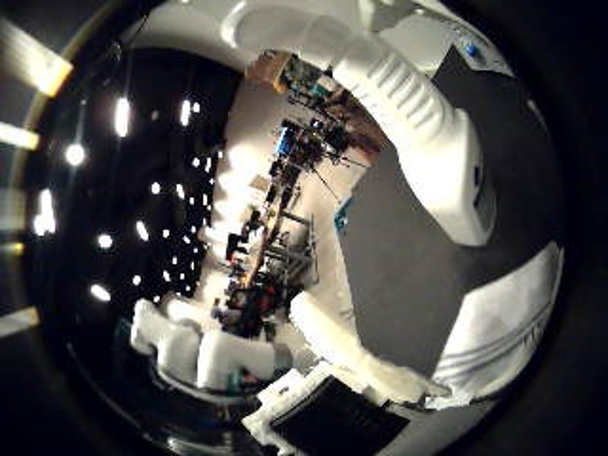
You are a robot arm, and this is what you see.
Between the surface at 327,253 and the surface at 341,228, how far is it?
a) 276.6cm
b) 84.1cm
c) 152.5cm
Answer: c)
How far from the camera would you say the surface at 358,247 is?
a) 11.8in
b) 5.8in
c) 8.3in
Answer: a)
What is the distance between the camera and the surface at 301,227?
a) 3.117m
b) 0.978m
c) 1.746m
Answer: a)
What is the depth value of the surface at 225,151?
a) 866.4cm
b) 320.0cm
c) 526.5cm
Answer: c)
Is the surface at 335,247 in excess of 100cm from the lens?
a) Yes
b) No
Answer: a)
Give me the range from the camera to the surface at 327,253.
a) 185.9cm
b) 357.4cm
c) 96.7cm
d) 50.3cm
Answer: a)
